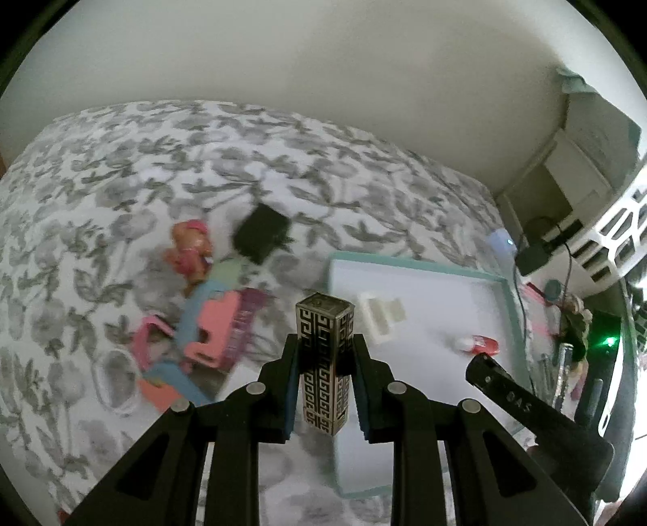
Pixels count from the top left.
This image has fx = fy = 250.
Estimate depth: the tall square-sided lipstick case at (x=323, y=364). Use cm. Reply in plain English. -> 10.9 cm, roughly.
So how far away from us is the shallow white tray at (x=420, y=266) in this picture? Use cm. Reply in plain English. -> It's roughly 26.6 cm from the lens.
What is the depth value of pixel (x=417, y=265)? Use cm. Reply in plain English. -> The depth is 26.4 cm.
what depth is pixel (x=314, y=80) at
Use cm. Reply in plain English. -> Around 36.4 cm.
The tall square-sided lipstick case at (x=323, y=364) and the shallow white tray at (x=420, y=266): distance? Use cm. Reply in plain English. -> roughly 19.9 cm
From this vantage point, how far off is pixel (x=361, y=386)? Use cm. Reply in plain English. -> Looks like 8.5 cm.
